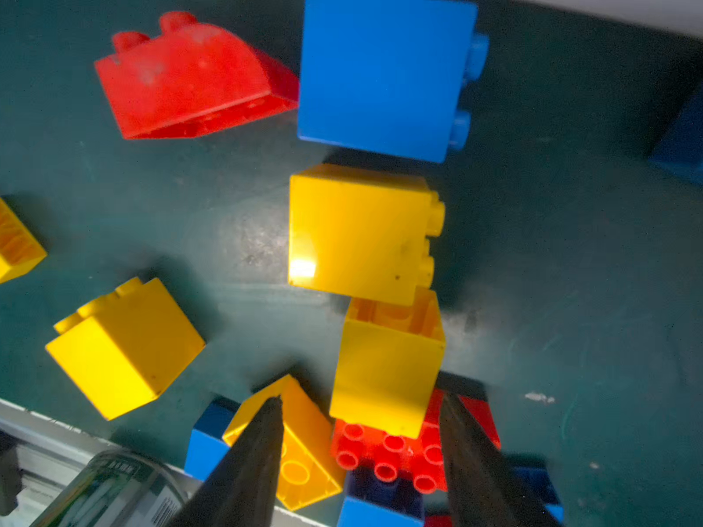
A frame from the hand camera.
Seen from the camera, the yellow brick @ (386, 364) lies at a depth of 10.0 cm.
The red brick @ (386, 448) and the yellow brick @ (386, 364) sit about 4.9 cm from each other.
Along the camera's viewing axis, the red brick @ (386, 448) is 12.7 cm out.
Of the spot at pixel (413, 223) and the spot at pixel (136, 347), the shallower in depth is the spot at pixel (413, 223).
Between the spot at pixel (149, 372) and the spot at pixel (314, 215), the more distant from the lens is the spot at pixel (149, 372).
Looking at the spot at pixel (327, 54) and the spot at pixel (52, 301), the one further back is the spot at pixel (52, 301).
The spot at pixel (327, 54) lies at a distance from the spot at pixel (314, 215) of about 3.9 cm.
